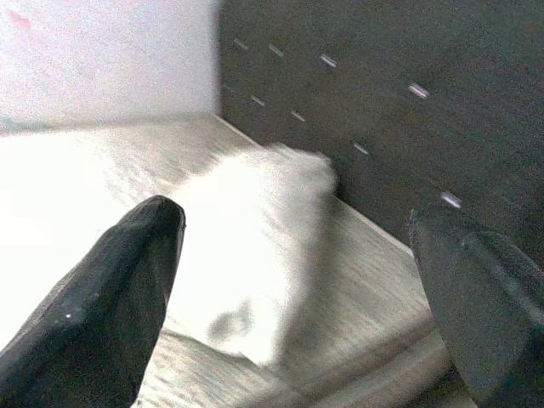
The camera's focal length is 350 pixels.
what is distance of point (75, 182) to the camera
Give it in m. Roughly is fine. From where the picture was taken, point (75, 182) is about 0.92m away.
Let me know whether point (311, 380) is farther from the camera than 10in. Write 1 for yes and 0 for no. 1
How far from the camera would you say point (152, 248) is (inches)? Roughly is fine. The z-distance from the camera to point (152, 248) is 3in.
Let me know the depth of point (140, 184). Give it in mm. The camera sees point (140, 184) at a depth of 939mm.
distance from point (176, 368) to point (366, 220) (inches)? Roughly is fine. The direct distance between point (176, 368) and point (366, 220) works out to 20in.
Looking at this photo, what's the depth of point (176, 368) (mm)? From where the picture was taken, point (176, 368) is about 477mm away.
